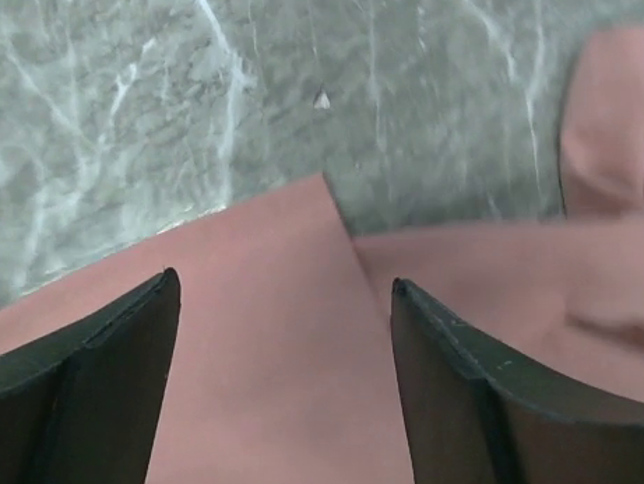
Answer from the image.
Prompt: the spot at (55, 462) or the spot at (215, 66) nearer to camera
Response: The spot at (55, 462).

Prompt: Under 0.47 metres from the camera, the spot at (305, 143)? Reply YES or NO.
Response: YES.

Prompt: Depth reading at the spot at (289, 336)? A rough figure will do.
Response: 0.26 metres.

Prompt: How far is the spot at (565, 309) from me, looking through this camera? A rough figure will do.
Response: 0.25 metres.

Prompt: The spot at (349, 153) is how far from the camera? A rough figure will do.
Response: 0.27 metres.

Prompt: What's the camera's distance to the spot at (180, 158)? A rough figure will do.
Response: 0.26 metres.

